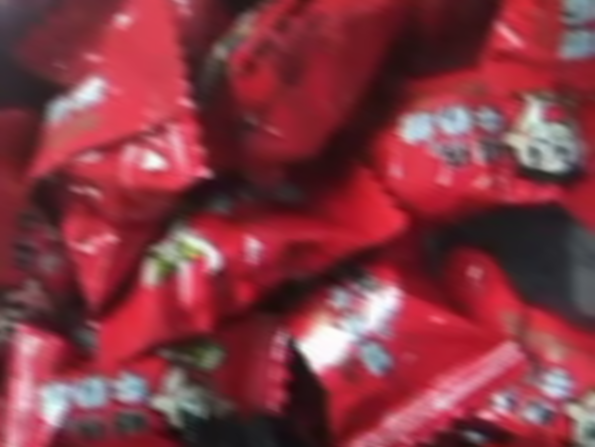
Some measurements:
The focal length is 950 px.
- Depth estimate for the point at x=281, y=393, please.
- Its depth is about 13.2 centimetres.
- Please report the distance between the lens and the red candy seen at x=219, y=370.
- Maybe 12.9 centimetres.
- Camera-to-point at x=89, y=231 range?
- The depth is 12.7 centimetres.
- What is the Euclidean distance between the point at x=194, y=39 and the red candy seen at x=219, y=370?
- Around 4.5 centimetres, point to point.
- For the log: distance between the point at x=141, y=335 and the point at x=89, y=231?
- Straight line: 1.6 centimetres.
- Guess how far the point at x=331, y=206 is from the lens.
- It's about 12.8 centimetres away.
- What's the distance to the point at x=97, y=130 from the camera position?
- 12.1 centimetres.
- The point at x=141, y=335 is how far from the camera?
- I'd estimate 13.0 centimetres.
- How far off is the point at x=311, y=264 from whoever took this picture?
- Its depth is about 12.8 centimetres.
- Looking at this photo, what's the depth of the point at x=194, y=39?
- Maybe 12.6 centimetres.
